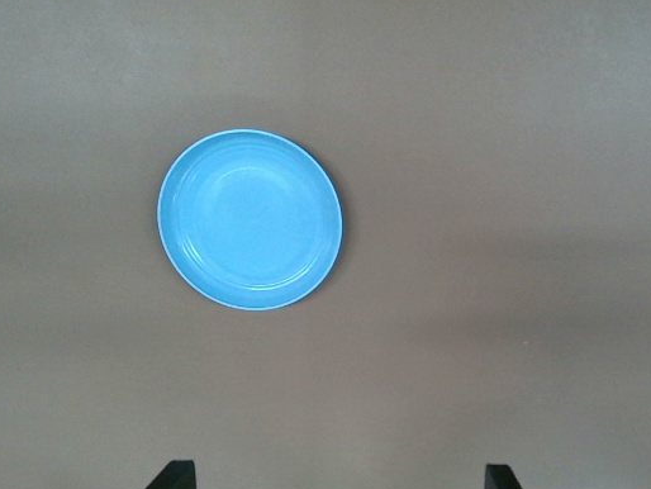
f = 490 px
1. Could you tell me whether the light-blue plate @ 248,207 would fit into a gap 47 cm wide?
Yes
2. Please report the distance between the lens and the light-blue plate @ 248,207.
The depth is 55 cm.
